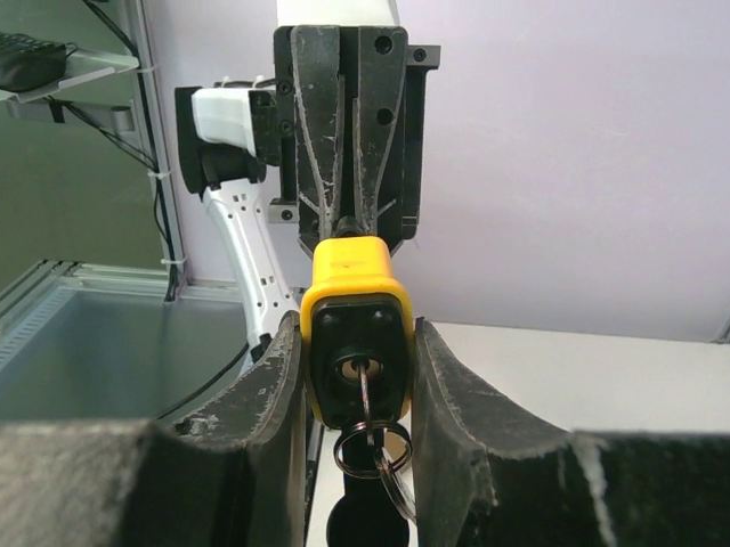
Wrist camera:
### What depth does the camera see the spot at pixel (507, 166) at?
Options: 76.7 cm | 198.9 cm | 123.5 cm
76.7 cm

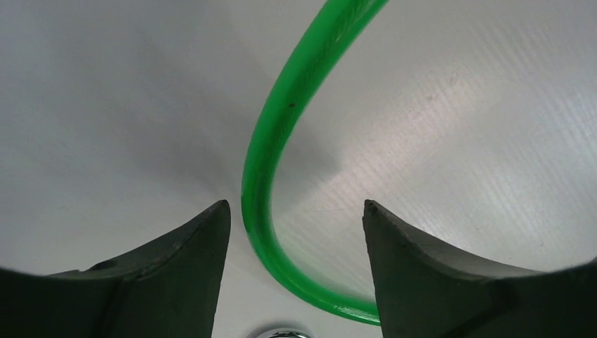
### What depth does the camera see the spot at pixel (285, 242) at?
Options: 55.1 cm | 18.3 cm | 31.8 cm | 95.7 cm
18.3 cm

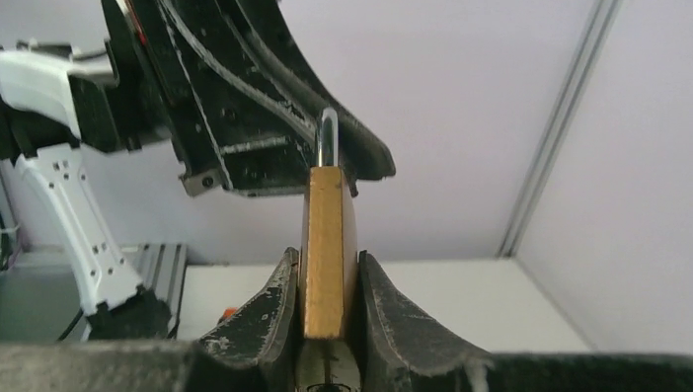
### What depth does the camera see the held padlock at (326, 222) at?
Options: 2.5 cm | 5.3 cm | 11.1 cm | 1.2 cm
11.1 cm

